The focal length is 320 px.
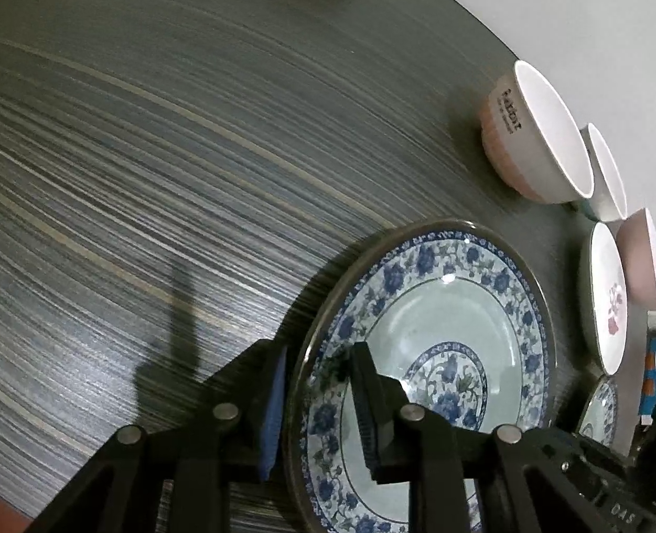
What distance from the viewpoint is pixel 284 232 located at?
14.0 centimetres

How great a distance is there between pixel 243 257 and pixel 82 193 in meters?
0.078

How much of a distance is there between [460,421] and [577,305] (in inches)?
8.33

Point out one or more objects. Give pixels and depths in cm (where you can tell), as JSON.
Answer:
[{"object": "blue-and-white floral plate", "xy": [438, 321], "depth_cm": 15.9}, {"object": "flowered plate", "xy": [606, 290]}, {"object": "pink bowl", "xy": [643, 259]}, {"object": "dark striped table", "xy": [113, 163], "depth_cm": 11.1}]

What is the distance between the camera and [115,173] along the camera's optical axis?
4.37 inches

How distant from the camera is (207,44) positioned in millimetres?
138

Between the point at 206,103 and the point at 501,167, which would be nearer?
the point at 206,103

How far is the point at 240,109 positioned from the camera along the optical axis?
14.0cm

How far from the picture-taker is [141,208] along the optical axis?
0.377 ft

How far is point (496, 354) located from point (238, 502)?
0.168 meters

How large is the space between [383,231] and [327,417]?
94mm

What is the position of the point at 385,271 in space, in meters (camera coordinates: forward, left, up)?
(0.140, -0.025, -0.002)

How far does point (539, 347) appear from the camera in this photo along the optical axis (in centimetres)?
18.7

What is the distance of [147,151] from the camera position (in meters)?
0.118

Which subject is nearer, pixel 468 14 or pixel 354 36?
pixel 354 36

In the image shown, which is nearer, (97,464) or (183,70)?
(97,464)

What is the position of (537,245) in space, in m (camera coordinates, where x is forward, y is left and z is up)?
(0.232, -0.179, 0.017)

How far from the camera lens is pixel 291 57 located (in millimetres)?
158
